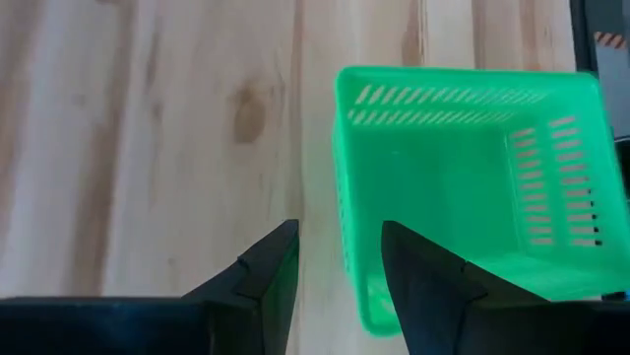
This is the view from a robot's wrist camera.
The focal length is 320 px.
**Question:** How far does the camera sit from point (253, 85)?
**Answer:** about 18.8 cm

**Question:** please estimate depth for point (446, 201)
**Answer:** about 20.5 cm

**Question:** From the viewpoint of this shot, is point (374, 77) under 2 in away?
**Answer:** no

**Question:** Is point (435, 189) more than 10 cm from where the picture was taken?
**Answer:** yes

